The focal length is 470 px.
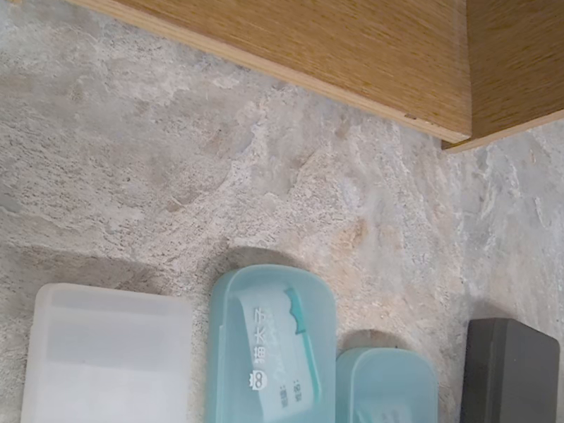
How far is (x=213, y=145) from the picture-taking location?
10.19 inches

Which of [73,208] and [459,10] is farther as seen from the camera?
[459,10]

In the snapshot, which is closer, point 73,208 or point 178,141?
point 73,208

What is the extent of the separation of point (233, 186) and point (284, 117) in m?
0.056

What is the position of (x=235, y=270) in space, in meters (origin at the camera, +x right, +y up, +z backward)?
(-0.026, -0.029, -0.243)

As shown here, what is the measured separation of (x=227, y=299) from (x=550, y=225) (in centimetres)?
34.2

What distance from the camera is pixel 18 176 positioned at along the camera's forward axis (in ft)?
0.627

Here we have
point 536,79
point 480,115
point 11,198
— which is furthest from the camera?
point 480,115

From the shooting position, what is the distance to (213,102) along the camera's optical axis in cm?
26.3

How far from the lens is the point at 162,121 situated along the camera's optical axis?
0.790ft

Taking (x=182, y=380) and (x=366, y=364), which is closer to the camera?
(x=182, y=380)

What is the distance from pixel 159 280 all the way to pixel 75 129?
0.258 ft

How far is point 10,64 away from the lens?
0.646 feet

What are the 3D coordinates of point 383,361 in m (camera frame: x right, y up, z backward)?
(0.057, -0.085, -0.293)

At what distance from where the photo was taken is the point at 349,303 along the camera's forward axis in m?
0.305

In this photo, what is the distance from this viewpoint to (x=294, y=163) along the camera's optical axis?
293mm

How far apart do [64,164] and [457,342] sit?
0.293 m

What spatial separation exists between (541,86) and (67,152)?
0.281m

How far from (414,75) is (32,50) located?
23.3 centimetres

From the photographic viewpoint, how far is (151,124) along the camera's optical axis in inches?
9.32

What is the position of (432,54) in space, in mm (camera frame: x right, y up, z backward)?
(93, 94, -349)

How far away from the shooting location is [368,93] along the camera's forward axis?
0.305 m

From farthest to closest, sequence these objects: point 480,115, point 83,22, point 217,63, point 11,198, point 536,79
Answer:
point 480,115, point 536,79, point 217,63, point 83,22, point 11,198
